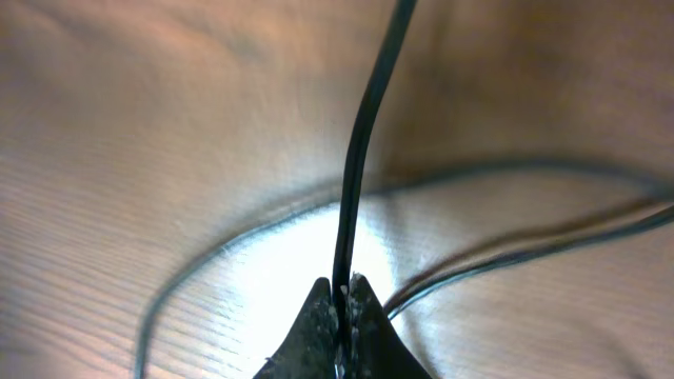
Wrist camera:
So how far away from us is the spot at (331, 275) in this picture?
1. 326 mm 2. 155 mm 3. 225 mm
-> 2.
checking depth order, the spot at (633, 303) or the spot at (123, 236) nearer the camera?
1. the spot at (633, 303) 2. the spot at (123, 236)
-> 1.
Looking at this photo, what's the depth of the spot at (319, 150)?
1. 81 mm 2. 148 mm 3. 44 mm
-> 2.
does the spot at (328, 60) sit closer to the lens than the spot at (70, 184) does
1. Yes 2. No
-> 1.
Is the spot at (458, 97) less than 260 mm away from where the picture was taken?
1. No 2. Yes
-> 2.
